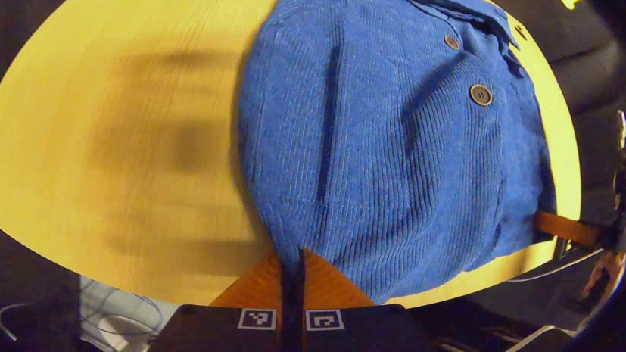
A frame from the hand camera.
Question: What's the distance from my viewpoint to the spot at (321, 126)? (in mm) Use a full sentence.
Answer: From the lens, the spot at (321, 126) is about 143 mm away.

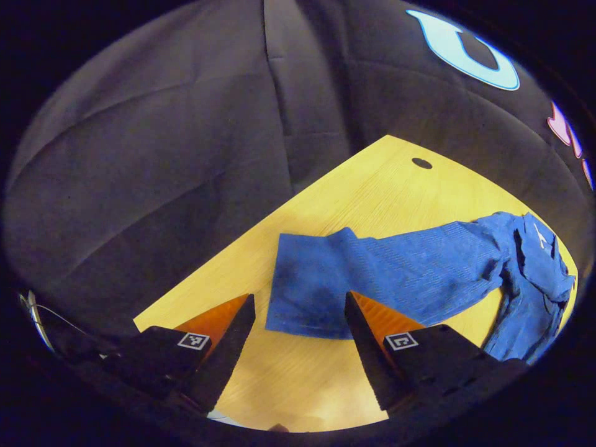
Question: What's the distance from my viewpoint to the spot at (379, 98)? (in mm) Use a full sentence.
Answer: From the lens, the spot at (379, 98) is about 442 mm away.

